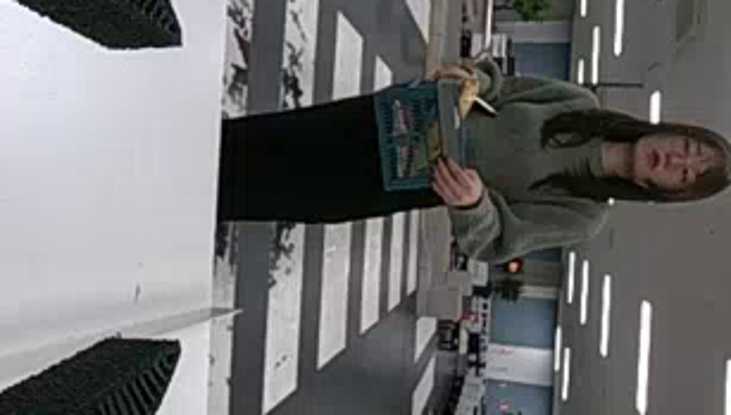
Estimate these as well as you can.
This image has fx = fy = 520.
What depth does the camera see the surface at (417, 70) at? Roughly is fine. Approx. 5.87 meters
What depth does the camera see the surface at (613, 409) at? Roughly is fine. Approx. 7.22 meters
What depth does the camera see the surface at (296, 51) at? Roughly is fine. Approx. 2.65 meters
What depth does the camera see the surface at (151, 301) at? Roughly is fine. Approx. 0.54 meters
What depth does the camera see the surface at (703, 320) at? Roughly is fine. Approx. 4.21 meters
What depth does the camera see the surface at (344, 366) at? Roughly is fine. Approx. 3.76 meters
